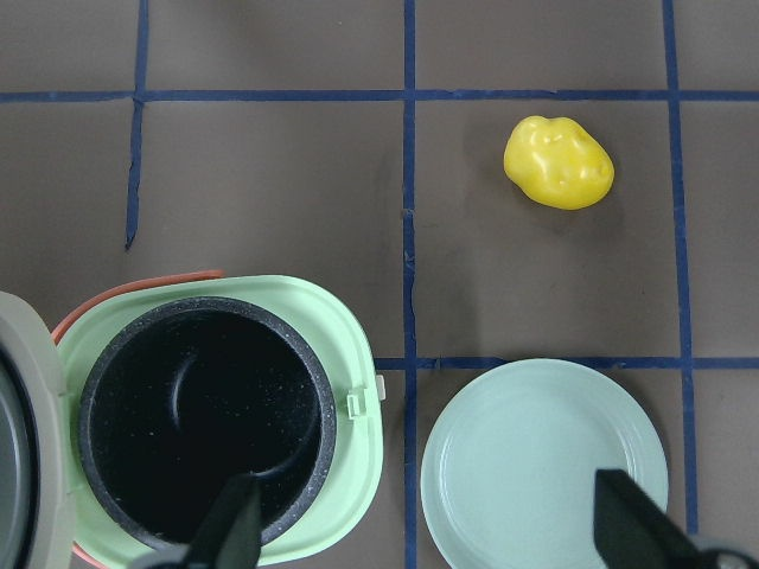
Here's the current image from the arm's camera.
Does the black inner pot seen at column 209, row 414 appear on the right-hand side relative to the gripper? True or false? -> false
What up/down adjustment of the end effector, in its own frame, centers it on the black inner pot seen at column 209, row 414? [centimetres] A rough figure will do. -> down 6 cm
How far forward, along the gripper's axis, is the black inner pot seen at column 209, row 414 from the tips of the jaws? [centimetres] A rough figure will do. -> approx. 23 cm
